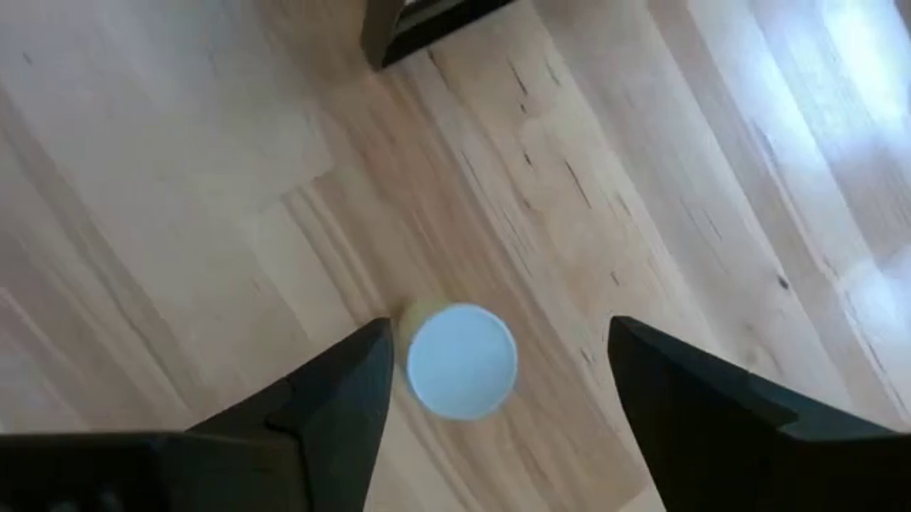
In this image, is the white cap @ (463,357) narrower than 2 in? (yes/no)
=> Yes.
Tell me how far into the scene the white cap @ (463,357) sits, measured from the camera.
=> Somewhere near 4.1 in.
